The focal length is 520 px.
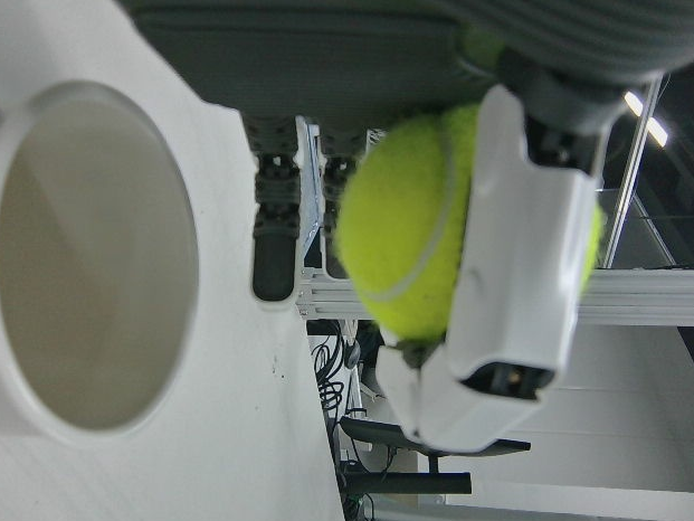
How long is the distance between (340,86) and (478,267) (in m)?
0.042

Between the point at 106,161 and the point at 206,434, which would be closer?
the point at 106,161

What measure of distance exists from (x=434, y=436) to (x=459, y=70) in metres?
0.067

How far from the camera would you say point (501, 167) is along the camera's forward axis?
0.078 m

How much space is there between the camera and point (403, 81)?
9.2cm

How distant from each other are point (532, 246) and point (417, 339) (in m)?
0.036

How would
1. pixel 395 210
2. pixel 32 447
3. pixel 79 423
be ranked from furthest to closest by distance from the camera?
pixel 32 447
pixel 79 423
pixel 395 210

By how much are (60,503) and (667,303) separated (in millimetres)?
607

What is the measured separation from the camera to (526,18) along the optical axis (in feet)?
0.197

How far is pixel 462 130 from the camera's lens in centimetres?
9.5

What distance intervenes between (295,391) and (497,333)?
23.99 inches

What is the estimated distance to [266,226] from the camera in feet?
0.532

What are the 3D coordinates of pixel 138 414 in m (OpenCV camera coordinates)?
(-0.059, 0.044, 0.147)

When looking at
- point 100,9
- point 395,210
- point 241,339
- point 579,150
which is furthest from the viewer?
point 241,339

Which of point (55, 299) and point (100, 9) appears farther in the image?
point (100, 9)

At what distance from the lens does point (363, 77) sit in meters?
0.091

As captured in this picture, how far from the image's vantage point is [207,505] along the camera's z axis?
0.403 meters

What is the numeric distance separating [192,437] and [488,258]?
350mm

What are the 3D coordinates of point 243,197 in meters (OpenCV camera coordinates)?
(-0.095, -0.058, 0.474)

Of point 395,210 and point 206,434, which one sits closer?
point 395,210

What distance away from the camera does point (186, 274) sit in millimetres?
187

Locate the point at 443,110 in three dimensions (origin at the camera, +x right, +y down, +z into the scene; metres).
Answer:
(0.019, -0.029, 0.100)

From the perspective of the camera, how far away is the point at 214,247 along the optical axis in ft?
1.356
